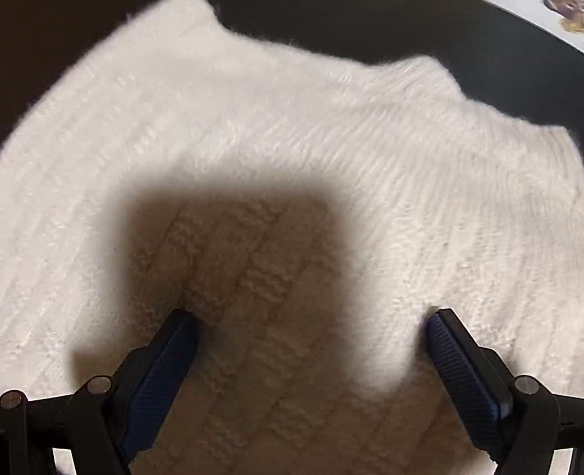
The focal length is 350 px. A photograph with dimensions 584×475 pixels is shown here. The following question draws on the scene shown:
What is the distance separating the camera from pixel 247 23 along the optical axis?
0.795ft

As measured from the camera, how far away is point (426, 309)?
0.114 metres

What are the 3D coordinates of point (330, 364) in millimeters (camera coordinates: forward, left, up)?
(108, -12, -42)

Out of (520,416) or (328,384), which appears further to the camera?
(328,384)

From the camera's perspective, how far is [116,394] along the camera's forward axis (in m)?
0.069

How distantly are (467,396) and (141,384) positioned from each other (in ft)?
0.274

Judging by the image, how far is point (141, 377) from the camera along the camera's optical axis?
76 millimetres

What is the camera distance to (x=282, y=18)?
0.243 metres

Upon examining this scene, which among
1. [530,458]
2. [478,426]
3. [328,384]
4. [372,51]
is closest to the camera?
[530,458]

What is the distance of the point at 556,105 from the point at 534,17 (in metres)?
0.442

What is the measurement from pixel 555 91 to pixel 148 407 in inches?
13.04

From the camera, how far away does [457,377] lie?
84mm

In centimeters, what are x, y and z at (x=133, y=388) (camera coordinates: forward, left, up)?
(7.1, 3.8, -3.7)

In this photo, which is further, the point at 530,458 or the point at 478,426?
the point at 478,426

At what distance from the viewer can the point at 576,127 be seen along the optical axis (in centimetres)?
19.1

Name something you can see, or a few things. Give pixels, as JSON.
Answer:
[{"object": "white fluffy sweater", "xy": [316, 196]}]

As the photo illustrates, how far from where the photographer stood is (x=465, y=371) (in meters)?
0.079

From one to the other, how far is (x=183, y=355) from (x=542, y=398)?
10.2cm
